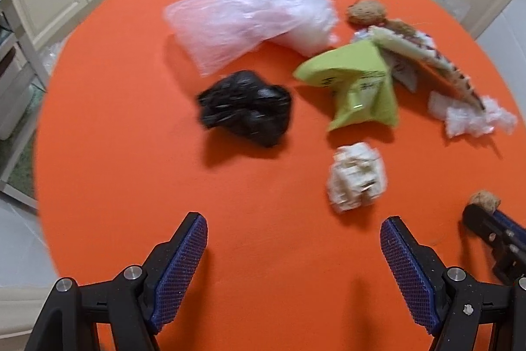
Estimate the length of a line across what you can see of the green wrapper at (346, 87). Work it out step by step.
True size ≈ 6.5 cm
Edges: (333, 49), (358, 122)
Size in pixels = sqrt((358 - 333)^2 + (122 - 49)^2) = 77 px
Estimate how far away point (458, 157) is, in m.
0.264
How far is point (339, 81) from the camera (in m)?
0.222
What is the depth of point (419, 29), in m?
0.367
